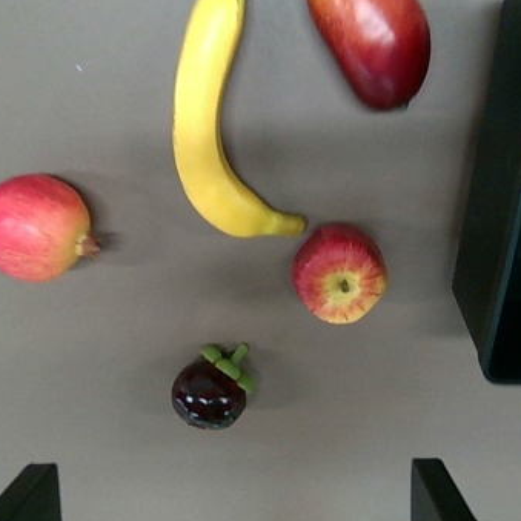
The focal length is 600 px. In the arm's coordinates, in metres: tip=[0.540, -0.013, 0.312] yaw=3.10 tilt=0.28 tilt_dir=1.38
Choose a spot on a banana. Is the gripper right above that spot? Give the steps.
Banana: pixel (219, 195)
Where the gripper would land: (279, 183)
Gap right in the picture ≈ -0.042 m
Gap up in the picture ≈ 0.000 m
Picture right, in the arm's axes = (cos(yaw), sin(yaw)) = (cos(3.10), sin(3.10)) = (-0.999, 0.042)
Picture up, in the arm's axes = (-sin(yaw), cos(yaw)) = (-0.042, -0.999)
Move = gap right * picture right + gap up * picture up = -0.042 * (-0.999, 0.042) + 0.000 * (-0.042, -0.999) = (0.042, -0.002) m
Goal = tip + move = (0.540, -0.013) + (0.042, -0.002) = (0.582, -0.015) m
Distance to move = sqrt(0.042^2 + (-0.002)^2) = 0.042 m
Lined up (within 0.02 m)? 0.042 >= 0.02, so no
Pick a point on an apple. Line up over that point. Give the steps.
Apple: pixel (338, 266)
Where the gripper would land: (279, 183)
Gap right in the picture ≈ 0.043 m
Gap up in the picture ≈ -0.044 m
Picture right, in the arm's axes = (cos(yaw), sin(yaw)) = (cos(3.10), sin(3.10)) = (-0.999, 0.042)
Picture up, in the arm's axes = (-sin(yaw), cos(yaw)) = (-0.042, -0.999)
Move = gap right * picture right + gap up * picture up = 0.043 * (-0.999, 0.042) + (-0.044) * (-0.042, -0.999) = (-0.041, 0.046) m
Goal = tip + move = (0.540, -0.013) + (-0.041, 0.046) = (0.499, 0.033) m
Distance to move = sqrt((-0.041)^2 + 0.046^2) = 0.062 m
Lined up before the move (within 0.02 m)? 0.062 >= 0.02, so no
